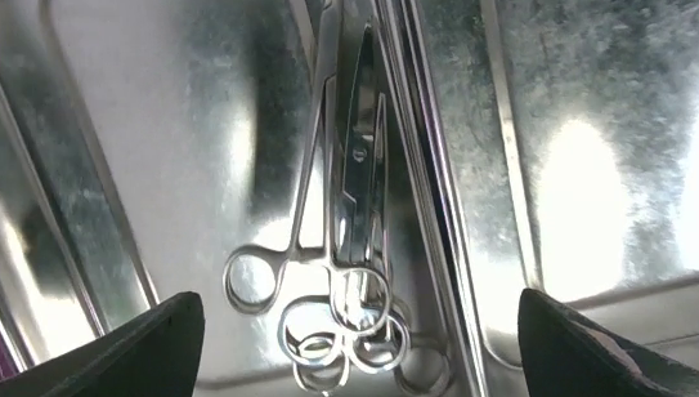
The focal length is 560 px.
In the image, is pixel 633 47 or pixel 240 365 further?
pixel 240 365

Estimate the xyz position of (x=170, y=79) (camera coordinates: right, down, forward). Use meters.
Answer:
(-0.067, -0.045, 0.214)

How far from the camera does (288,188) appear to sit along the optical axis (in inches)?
8.74

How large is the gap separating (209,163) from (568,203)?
0.467ft

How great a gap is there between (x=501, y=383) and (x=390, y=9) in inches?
5.91

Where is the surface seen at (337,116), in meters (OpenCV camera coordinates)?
(-0.004, -0.031, 0.216)

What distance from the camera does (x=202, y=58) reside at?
0.212m

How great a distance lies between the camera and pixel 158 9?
20.9 centimetres

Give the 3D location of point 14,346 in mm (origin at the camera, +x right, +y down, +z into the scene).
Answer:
(-117, 52, 194)

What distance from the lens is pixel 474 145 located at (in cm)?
21.4

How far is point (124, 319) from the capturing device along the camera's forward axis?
23.7 centimetres

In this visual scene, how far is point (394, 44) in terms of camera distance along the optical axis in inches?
8.11

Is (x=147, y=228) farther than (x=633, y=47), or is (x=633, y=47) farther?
(x=147, y=228)

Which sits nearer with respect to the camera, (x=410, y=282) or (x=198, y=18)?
(x=198, y=18)

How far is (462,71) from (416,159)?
36mm

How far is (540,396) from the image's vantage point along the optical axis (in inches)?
4.92

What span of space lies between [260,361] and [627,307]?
6.29 inches

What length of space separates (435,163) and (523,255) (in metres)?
0.055

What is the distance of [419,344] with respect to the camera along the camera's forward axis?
0.238 meters

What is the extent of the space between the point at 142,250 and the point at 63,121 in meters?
0.058

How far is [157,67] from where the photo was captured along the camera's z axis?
214mm
